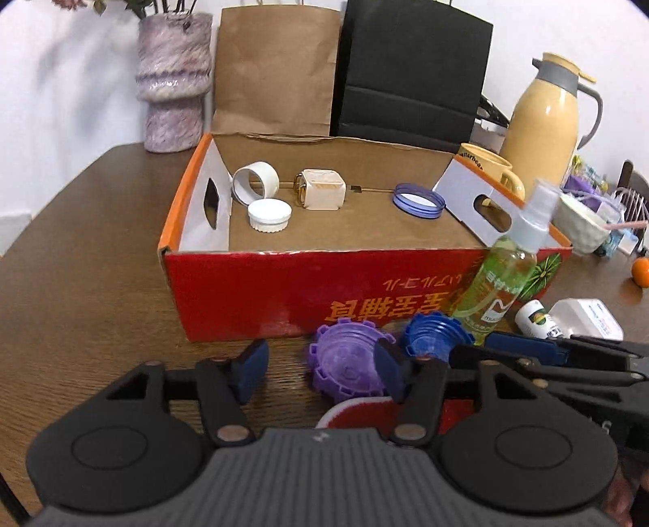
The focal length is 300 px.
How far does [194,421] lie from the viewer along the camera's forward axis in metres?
0.14

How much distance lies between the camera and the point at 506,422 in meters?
0.05

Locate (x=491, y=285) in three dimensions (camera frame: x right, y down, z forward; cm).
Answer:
(10.3, 0.9, 16.5)

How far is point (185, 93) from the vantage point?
0.37 m

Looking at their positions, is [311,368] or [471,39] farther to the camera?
[471,39]

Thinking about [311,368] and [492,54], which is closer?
[311,368]

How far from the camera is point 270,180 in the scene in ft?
0.97

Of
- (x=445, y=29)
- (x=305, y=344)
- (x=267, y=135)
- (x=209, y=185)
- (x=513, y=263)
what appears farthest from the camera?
(x=445, y=29)

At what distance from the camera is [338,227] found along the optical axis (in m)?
0.31

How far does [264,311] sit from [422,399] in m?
0.12

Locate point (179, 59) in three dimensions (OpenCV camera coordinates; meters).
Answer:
(-0.212, -0.313, 0.331)

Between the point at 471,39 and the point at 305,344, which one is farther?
the point at 471,39

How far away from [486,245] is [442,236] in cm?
5.9

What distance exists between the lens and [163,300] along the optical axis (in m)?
0.20

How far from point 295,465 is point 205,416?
28mm

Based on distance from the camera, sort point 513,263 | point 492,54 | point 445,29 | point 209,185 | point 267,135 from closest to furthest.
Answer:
1. point 513,263
2. point 209,185
3. point 267,135
4. point 445,29
5. point 492,54

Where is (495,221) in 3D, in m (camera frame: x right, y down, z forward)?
(0.203, -0.058, 0.311)

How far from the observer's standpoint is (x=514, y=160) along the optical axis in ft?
1.44

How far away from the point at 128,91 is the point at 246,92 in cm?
25.8

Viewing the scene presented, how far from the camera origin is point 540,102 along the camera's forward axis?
360 mm

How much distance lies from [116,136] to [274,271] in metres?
0.59

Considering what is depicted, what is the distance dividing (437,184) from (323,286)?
0.32 m

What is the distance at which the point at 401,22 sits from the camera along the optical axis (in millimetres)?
349
